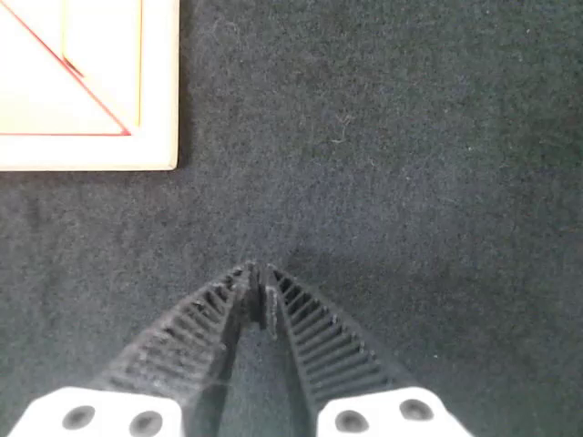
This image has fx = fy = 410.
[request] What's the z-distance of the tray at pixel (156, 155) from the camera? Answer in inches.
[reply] about 5.4in
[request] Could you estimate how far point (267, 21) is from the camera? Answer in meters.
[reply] about 0.144m
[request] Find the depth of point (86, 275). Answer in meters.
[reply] about 0.140m
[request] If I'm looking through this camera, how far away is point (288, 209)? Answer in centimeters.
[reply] about 13.9cm
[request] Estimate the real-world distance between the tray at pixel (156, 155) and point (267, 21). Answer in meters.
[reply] about 0.060m
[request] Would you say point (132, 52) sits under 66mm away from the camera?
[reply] no
